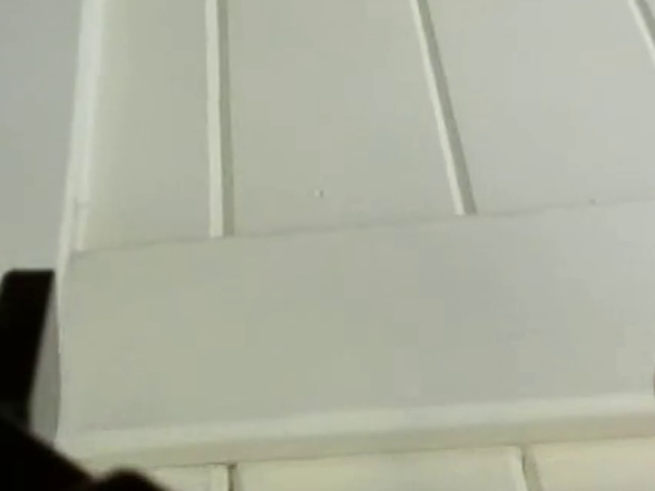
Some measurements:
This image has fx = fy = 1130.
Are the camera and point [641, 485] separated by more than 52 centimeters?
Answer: No
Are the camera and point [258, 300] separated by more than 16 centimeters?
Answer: Yes
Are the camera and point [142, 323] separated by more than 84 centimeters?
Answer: No
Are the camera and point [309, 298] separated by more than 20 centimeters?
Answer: Yes
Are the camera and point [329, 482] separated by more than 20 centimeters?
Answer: Yes
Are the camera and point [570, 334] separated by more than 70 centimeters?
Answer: No
